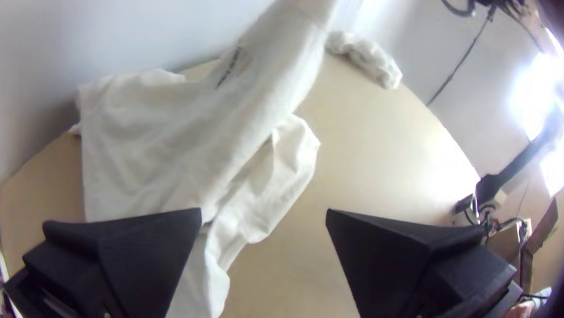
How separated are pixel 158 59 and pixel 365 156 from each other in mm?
554

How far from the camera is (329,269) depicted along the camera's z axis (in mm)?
272

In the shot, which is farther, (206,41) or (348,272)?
(206,41)

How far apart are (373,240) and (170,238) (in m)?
0.08

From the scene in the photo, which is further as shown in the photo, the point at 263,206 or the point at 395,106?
the point at 395,106

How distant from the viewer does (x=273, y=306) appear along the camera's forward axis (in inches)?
9.09

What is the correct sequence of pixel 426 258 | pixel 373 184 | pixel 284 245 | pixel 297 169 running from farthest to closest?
pixel 373 184, pixel 297 169, pixel 284 245, pixel 426 258

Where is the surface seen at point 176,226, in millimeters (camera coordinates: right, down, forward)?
(-43, 28, 77)

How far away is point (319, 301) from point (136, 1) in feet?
2.15

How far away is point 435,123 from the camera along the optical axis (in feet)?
1.79

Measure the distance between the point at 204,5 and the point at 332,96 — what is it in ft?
1.32

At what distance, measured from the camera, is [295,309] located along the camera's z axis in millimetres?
234

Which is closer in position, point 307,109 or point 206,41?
point 307,109

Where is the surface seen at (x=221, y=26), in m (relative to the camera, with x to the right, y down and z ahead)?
(-0.164, -0.380, 0.501)

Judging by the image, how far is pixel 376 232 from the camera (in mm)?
68

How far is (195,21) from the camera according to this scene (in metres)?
0.44

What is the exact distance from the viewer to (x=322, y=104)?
0.44 metres

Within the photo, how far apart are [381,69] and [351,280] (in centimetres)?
61.5

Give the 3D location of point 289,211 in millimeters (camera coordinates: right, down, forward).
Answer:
(12, 77, 307)

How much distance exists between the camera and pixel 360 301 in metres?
0.07

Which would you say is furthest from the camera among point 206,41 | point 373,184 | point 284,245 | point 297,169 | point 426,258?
point 206,41

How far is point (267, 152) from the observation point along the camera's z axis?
31.8cm
